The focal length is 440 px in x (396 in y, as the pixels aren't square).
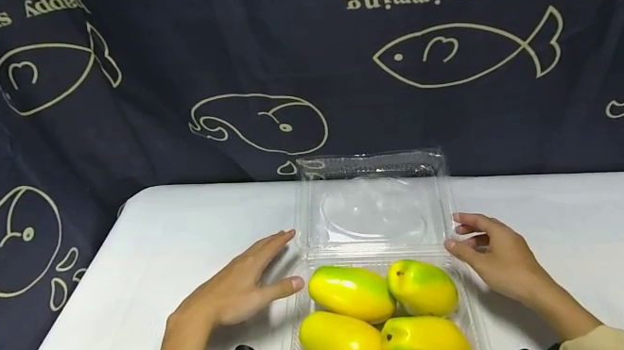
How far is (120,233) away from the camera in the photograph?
771mm

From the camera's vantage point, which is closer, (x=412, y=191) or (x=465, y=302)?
(x=465, y=302)

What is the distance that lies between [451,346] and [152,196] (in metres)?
0.575

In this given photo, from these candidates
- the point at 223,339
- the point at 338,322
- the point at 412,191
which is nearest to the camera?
the point at 338,322

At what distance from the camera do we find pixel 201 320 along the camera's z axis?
1.676 feet

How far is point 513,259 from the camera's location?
1.665 ft

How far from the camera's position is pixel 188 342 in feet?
1.639

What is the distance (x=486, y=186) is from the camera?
748mm

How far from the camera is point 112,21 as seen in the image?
580 mm

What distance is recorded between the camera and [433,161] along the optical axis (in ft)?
2.174

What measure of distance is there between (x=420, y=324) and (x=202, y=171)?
1.588 feet

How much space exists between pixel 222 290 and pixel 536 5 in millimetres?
520

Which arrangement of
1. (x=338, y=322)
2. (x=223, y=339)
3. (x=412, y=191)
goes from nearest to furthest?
1. (x=338, y=322)
2. (x=223, y=339)
3. (x=412, y=191)

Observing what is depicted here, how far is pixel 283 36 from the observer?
527 millimetres

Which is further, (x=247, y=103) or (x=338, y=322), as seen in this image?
(x=247, y=103)

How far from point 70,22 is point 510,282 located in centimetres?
69.4

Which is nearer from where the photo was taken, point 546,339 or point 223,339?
point 546,339

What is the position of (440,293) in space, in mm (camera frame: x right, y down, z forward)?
(149, 151, 526)

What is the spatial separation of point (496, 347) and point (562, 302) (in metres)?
0.110

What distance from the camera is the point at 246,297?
1.733ft

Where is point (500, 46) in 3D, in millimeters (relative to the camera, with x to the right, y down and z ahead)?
(234, -178, 527)

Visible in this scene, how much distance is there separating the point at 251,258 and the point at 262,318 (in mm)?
101

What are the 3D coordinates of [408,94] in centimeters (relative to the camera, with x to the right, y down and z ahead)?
(13.1, -12.3, 58.9)
